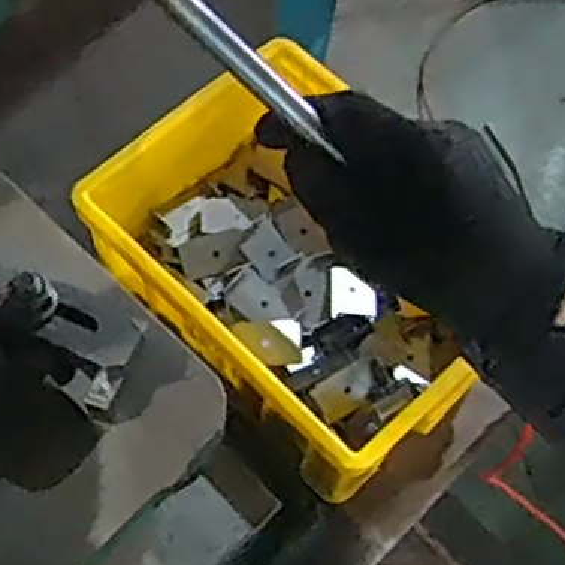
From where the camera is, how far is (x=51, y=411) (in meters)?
0.51

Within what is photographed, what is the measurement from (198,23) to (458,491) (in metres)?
1.28

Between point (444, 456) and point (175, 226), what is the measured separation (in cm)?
32.0

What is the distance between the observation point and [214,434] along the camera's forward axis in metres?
0.53

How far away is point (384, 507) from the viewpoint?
0.80 m

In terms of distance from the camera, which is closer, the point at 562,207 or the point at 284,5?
the point at 284,5

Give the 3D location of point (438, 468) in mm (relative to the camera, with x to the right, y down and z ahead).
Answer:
(135, 161, 813)

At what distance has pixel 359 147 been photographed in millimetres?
368

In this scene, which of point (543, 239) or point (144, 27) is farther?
point (144, 27)

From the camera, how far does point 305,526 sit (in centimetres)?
74.6

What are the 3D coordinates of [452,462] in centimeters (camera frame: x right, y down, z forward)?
(14.7, 15.7, 81.8)

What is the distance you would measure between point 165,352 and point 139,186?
33.0 cm

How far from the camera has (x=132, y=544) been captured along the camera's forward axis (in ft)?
2.23

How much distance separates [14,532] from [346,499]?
352mm

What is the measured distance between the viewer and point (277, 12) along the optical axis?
1355 millimetres

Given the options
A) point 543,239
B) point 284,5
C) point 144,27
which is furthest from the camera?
point 284,5

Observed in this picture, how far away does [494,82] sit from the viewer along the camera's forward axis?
6.570 feet

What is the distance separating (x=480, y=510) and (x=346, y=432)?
0.82m

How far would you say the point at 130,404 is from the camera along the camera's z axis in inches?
20.44

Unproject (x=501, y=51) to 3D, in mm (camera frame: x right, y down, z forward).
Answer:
(455, -481, 1963)

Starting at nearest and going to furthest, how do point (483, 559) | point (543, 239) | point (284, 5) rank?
point (543, 239), point (284, 5), point (483, 559)

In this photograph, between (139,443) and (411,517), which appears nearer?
(139,443)

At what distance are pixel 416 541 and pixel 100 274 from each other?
956 millimetres
